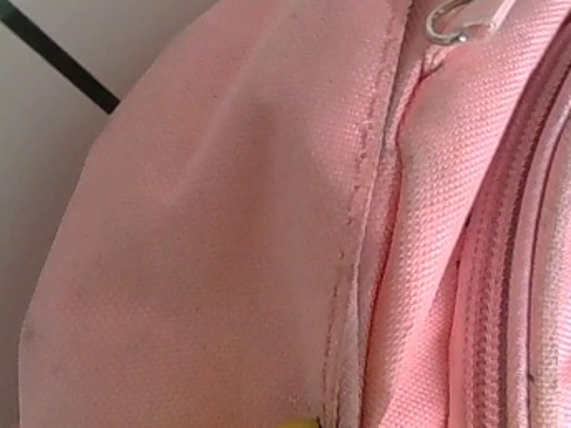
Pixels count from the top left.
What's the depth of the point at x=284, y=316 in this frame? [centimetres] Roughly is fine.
9 centimetres
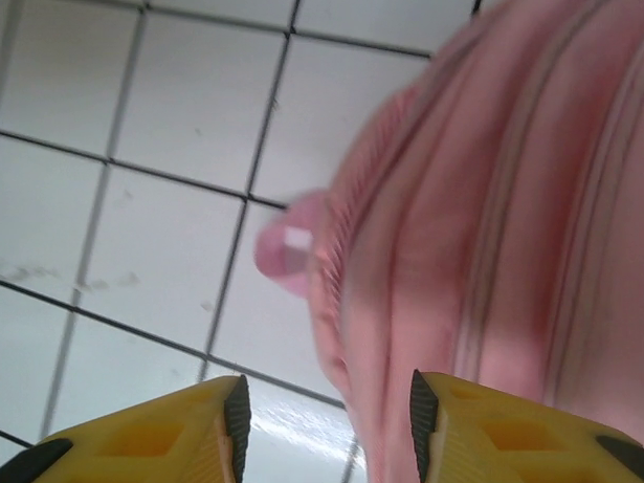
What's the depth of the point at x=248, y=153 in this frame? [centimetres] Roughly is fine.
25 centimetres
